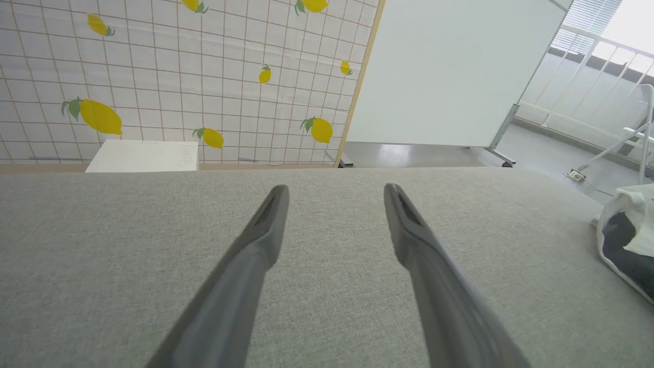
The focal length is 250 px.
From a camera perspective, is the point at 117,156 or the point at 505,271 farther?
the point at 117,156

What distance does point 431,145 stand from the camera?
141.0 centimetres

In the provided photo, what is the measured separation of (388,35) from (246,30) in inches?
22.13

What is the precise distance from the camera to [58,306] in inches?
5.19

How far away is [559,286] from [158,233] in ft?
1.138

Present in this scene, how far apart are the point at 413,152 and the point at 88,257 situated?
1371mm

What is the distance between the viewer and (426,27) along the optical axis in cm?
97.0

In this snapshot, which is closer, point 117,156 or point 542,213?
point 542,213

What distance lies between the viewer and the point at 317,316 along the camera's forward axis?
15.6 cm

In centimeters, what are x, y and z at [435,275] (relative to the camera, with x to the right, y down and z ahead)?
(3.3, 3.1, 7.5)

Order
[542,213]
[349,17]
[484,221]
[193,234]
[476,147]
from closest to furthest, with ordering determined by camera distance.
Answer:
[193,234] < [484,221] < [542,213] < [349,17] < [476,147]

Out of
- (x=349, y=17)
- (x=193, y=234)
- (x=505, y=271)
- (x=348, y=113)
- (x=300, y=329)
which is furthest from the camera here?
(x=348, y=113)

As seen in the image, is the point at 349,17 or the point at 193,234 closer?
the point at 193,234

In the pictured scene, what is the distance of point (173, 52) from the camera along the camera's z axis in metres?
0.589

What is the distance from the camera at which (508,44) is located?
1160 mm

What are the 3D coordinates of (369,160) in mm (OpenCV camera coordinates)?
(222, -69, 1254)

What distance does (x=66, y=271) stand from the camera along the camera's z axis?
0.150 meters

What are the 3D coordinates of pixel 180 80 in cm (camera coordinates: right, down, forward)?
(-36.5, -23.7, 62.7)

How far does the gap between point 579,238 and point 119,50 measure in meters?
0.904

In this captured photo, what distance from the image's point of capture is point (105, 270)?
0.513 feet

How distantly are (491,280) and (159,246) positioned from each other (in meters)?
0.267

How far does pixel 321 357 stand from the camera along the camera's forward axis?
0.450ft

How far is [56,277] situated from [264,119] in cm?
65.8
